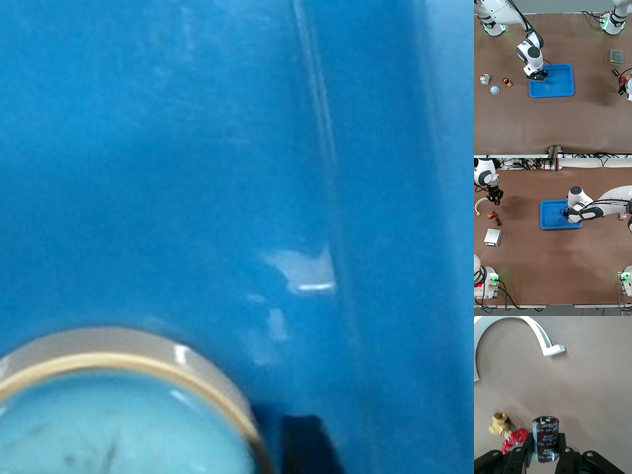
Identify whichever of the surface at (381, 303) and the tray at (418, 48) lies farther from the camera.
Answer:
The surface at (381, 303) lies farther out.
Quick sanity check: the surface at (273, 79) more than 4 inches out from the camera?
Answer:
yes
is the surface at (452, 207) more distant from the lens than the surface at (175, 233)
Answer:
no
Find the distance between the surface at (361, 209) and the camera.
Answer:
6.1 inches from the camera.
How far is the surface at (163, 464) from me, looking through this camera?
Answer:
Estimated at 5.4 inches.
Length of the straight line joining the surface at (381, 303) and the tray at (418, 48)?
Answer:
Around 2.0 inches.
